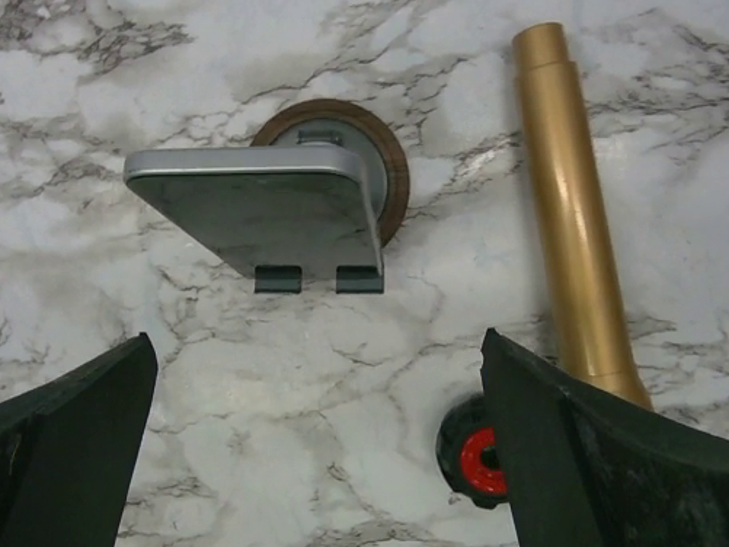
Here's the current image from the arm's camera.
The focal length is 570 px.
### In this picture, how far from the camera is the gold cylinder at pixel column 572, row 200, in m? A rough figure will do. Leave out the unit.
0.28

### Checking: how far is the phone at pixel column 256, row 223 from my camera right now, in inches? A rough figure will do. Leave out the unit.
8

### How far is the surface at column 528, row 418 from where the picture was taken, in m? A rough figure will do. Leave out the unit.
0.11

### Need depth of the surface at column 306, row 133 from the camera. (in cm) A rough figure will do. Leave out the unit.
30

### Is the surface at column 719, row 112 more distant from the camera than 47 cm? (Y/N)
N

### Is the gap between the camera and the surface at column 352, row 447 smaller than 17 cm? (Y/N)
N

